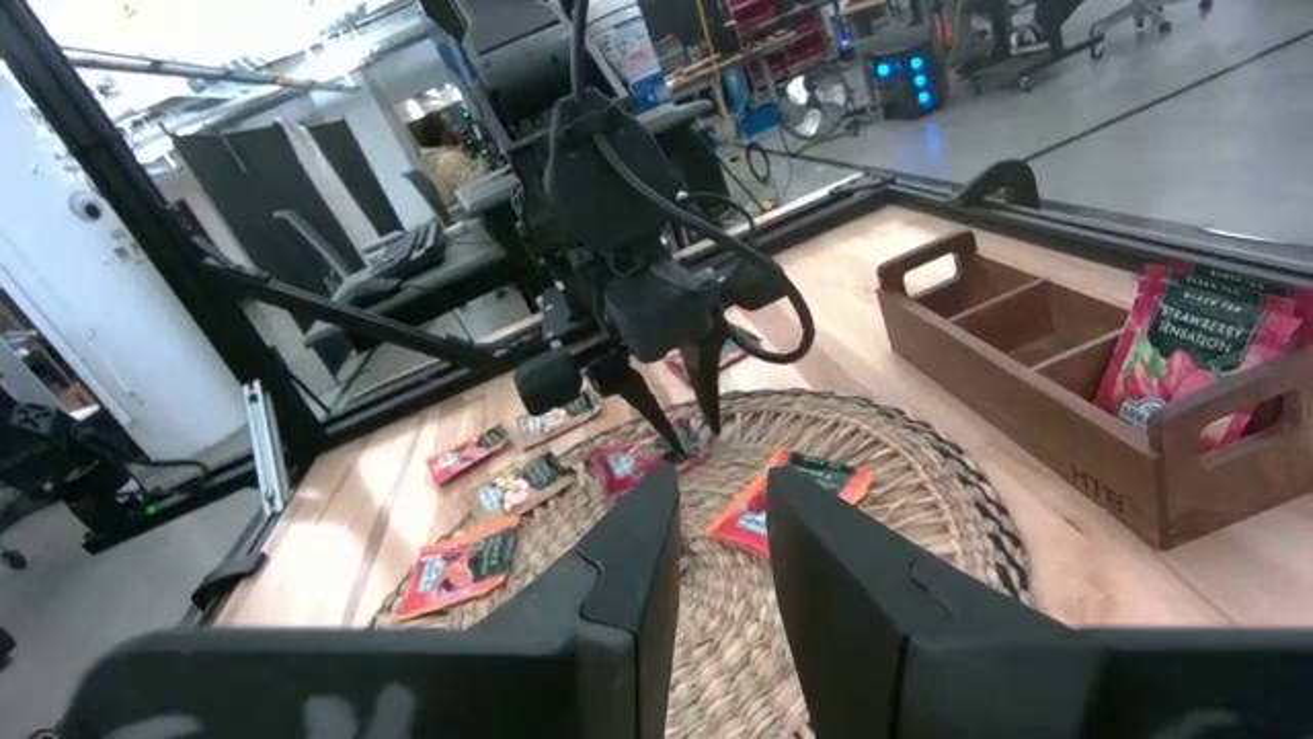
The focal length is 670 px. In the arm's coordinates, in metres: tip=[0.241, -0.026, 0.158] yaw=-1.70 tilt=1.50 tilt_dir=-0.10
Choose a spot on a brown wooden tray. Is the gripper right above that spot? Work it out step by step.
Brown wooden tray: pixel (987, 317)
Spot straight below the gripper: below the image
Gap right in the image ~ 0.147 m
Gap up in the image ~ 0.278 m
Image right, in the arm's axes = (cos(yaw), sin(yaw)) = (cos(-1.70), sin(-1.70)) = (-0.129, -0.992)
Image up, in the arm's axes = (-sin(yaw), cos(yaw)) = (0.992, -0.129)
Move = gap right * image right + gap up * image up = 0.147 * (-0.129, -0.992) + 0.278 * (0.992, -0.129) = (0.257, -0.182) m
Goal = tip + move = (0.241, -0.026) + (0.257, -0.182) = (0.498, -0.208) m
Length of the move = sqrt(0.257**2 + (-0.182)**2) = 0.315 m
Lined up (within 0.02 m)? 0.315 >= 0.02, so no
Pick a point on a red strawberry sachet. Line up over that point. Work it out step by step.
Red strawberry sachet: pixel (1211, 327)
Spot straight below the gripper: below the image
Gap right in the image ~ 0.194 m
Gap up in the image ~ 0.167 m
Image right, in the arm's axes = (cos(yaw), sin(yaw)) = (cos(-1.70), sin(-1.70)) = (-0.129, -0.992)
Image up, in the arm's axes = (-sin(yaw), cos(yaw)) = (0.992, -0.129)
Move = gap right * image right + gap up * image up = 0.194 * (-0.129, -0.992) + 0.167 * (0.992, -0.129) = (0.141, -0.214) m
Goal = tip + move = (0.241, -0.026) + (0.141, -0.214) = (0.382, -0.240) m
Length of the move = sqrt(0.141**2 + (-0.214)**2) = 0.256 m
Lined up already (within 0.02 m)? 0.256 >= 0.02, so no
